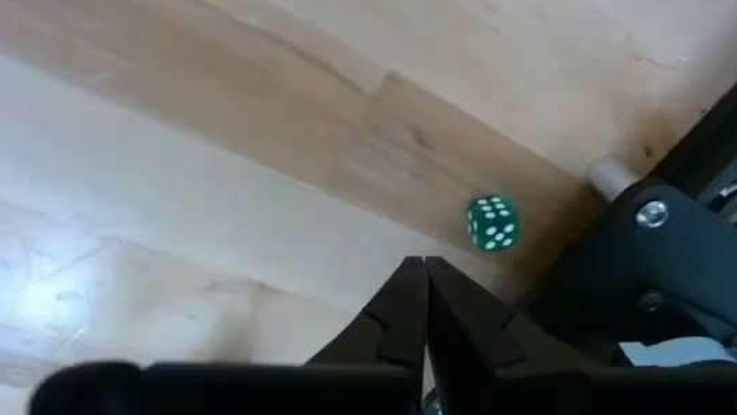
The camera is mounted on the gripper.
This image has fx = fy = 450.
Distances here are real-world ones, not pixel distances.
Distance (pixel (11, 335), pixel (659, 210)): 22.5 centimeters
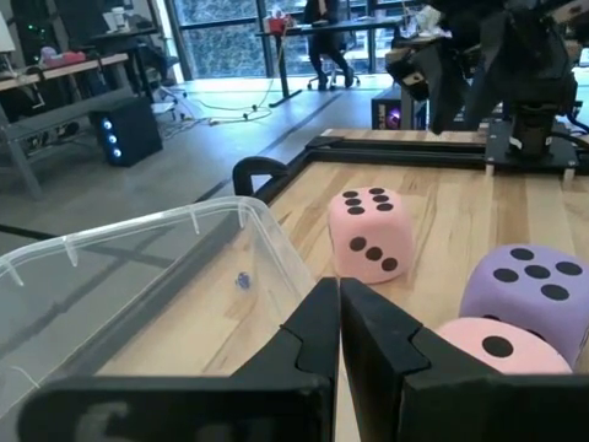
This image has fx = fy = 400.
Distance (pixel (314, 20), pixel (130, 107)): 206.7 centimeters
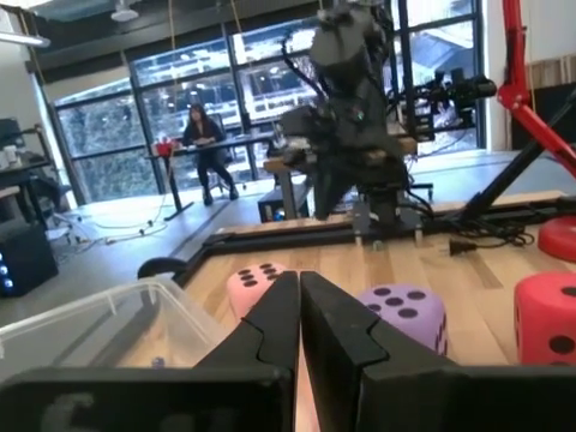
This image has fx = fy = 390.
Distance (pixel (33, 300), pixel (41, 285)): 34.0 centimeters
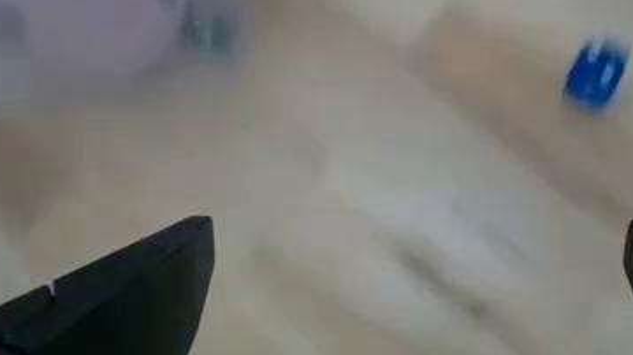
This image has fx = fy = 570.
Distance (pixel (472, 69), pixel (607, 304)): 8.0 centimeters
